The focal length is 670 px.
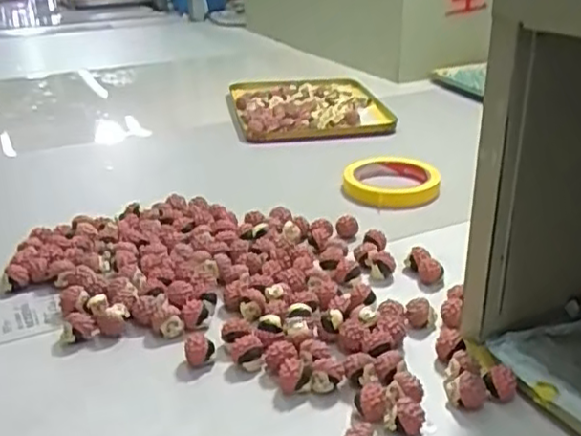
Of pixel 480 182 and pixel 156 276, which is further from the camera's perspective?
pixel 156 276

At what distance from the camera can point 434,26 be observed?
1044mm

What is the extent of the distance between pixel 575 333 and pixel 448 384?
0.094 m

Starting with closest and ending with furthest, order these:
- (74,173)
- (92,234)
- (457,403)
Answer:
1. (457,403)
2. (92,234)
3. (74,173)

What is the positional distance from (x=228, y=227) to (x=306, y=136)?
28.1cm

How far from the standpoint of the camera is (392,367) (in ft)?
1.303

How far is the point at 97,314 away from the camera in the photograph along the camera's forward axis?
0.467 meters

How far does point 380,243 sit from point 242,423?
21.8 centimetres

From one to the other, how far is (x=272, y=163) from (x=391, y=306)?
1.390ft

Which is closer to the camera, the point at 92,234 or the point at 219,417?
the point at 219,417

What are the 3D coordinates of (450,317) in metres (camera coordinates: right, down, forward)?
(0.109, 0.068, 0.451)

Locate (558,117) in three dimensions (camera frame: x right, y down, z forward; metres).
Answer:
(0.159, -0.060, 0.392)

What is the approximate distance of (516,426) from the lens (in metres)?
0.374

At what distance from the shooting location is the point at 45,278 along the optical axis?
0.520 meters

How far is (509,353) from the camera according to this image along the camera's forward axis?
0.406m

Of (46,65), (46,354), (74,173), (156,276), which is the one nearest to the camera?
(46,354)

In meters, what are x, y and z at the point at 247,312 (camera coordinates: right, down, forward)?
(-0.030, 0.065, 0.465)

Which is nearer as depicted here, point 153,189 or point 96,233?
point 96,233

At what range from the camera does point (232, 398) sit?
404mm

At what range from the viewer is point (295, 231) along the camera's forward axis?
56.9 centimetres

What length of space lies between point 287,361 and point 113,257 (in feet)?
0.663

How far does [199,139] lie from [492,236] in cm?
48.5

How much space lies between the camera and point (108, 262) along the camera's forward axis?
0.539 m
